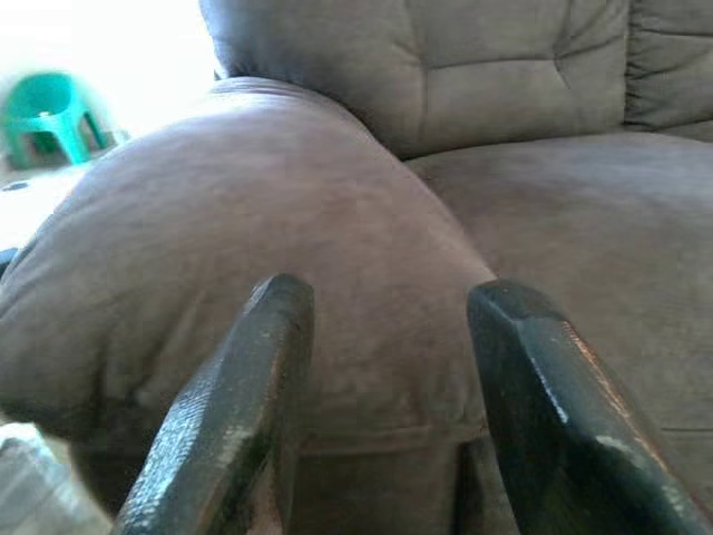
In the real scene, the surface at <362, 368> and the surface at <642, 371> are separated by 8.9 inches, point to point.
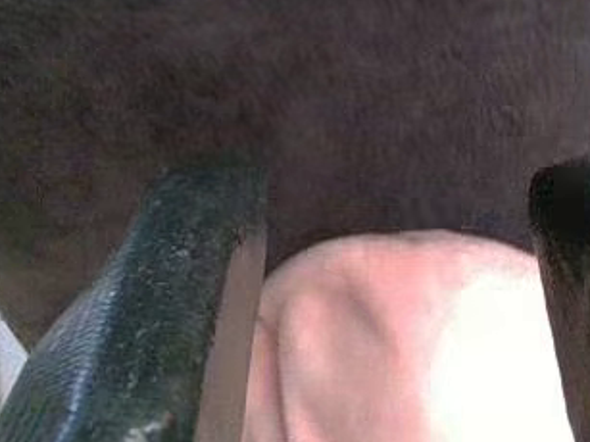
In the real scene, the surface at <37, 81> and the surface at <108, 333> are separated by 5.1 inches, point to point.
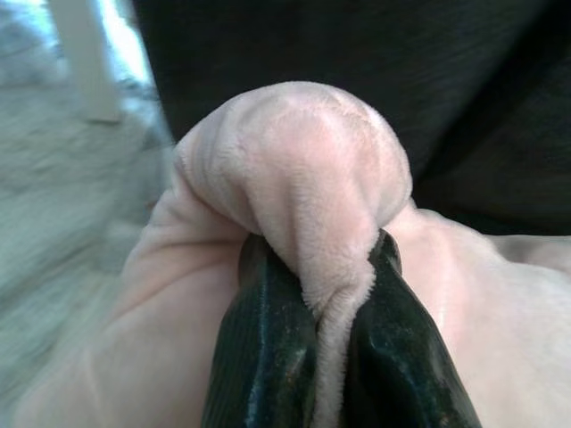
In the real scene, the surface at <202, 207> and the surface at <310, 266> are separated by 2.2 inches, point to point.
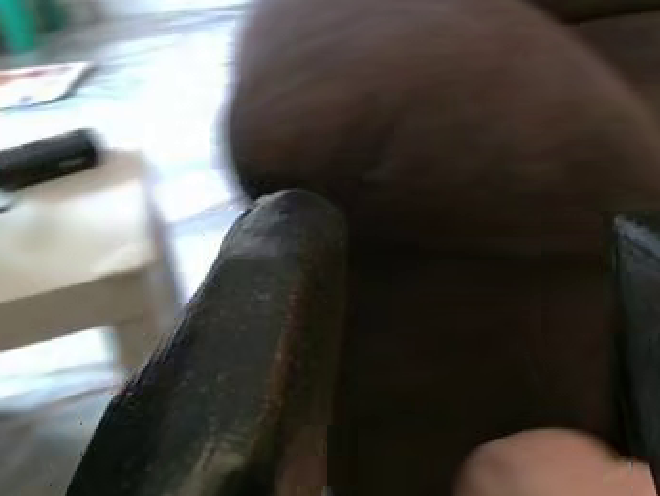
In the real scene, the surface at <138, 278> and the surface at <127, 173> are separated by 8.4 inches, point to point.
